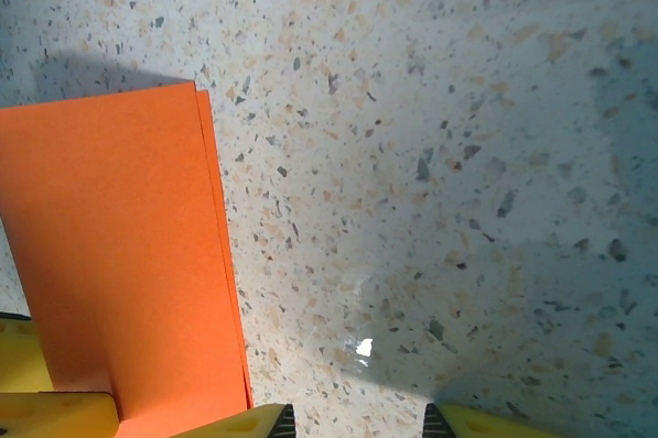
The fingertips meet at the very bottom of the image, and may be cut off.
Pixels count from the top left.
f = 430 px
**how far r the fingers from the orange sheet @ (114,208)
Answer in millimetres.**
94 millimeters

